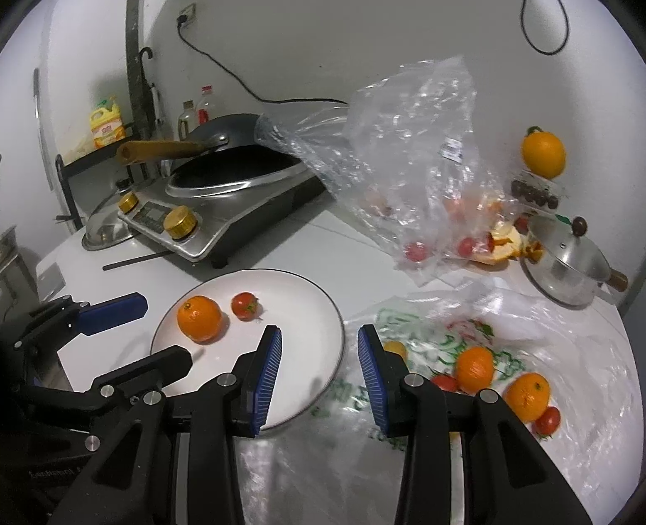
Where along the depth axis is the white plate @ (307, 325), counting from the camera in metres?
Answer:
0.236 metres.
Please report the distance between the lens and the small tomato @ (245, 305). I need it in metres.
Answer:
0.234 metres.
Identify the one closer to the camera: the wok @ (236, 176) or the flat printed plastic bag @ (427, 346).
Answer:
The flat printed plastic bag.
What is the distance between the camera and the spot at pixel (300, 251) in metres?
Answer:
0.355 metres.
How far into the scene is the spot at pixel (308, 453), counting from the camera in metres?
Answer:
0.148 metres.
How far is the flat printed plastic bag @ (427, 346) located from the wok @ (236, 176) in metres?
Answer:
0.338 metres.
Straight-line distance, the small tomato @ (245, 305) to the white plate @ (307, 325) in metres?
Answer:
0.062 metres.
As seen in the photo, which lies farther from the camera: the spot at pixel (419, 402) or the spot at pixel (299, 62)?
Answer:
The spot at pixel (299, 62).
